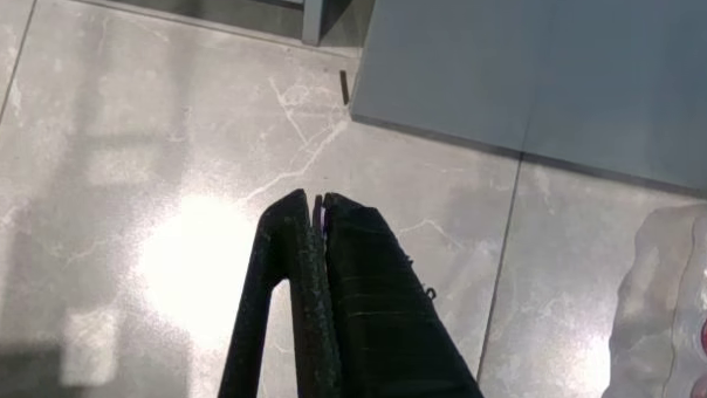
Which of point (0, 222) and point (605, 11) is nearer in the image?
point (605, 11)

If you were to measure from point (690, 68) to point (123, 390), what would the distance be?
0.630 m

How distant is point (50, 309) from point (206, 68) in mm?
333

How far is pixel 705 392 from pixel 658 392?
0.230 ft

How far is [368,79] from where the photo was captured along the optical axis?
756mm

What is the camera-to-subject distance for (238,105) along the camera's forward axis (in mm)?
876

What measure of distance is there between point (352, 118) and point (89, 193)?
1.037ft

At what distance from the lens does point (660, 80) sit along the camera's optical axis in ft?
2.116

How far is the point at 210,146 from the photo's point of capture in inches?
34.01

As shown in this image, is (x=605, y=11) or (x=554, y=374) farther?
(x=554, y=374)

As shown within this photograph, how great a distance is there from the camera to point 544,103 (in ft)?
2.397

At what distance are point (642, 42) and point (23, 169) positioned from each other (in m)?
0.649

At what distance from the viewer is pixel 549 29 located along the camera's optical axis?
603 millimetres

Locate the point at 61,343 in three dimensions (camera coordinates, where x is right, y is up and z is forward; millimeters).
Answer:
(-332, -163, 810)

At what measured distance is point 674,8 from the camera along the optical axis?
547mm

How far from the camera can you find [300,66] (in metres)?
0.890

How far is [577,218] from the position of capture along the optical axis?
881 mm

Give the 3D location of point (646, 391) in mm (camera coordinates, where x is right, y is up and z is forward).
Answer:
(315, -210, 850)

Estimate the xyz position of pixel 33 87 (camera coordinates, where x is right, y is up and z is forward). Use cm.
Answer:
(-38.0, 13.3, 85.9)

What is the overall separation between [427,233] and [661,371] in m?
0.293

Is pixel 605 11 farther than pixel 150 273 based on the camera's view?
No
